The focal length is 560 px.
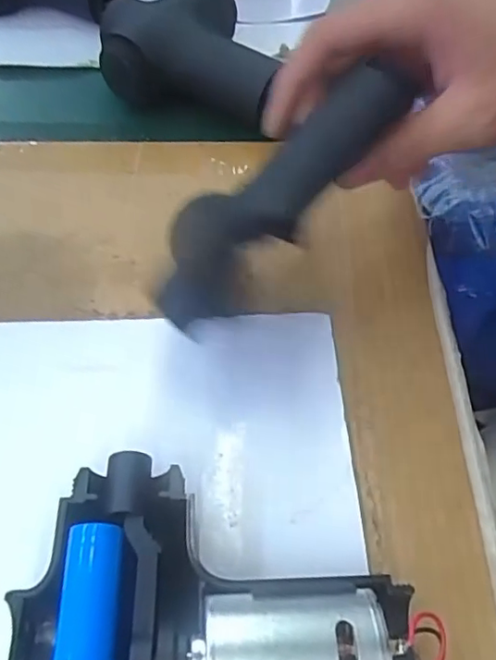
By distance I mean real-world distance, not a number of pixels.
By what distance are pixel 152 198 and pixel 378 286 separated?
0.469ft

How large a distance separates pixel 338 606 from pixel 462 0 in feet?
0.777

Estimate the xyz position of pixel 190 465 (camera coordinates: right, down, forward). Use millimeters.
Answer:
(-25, 59, 248)

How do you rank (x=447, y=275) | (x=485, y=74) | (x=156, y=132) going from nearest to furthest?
(x=485, y=74) → (x=447, y=275) → (x=156, y=132)

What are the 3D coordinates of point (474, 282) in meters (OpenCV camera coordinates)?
(0.134, -0.028, 0.330)

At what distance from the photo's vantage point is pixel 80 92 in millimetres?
389

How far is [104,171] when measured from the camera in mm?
349

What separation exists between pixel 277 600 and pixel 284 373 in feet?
0.343

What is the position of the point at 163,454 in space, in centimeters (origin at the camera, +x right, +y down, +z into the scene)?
(-3.8, 5.5, 25.0)

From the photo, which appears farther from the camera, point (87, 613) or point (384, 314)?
point (384, 314)

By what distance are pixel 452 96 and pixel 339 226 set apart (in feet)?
0.325

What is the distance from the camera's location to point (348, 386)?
0.267 m

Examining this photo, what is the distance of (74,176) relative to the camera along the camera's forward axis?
345 mm

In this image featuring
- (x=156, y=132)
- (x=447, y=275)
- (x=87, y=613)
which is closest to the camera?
(x=87, y=613)

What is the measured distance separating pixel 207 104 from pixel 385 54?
0.167 metres

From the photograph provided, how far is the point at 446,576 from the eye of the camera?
0.740 feet

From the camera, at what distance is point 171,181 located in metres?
0.338

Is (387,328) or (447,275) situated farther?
(447,275)

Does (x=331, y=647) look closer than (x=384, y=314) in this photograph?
Yes

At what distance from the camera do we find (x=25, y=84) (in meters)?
0.395

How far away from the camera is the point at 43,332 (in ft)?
0.925

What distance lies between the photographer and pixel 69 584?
18.7 centimetres

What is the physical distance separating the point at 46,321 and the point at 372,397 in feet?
0.548
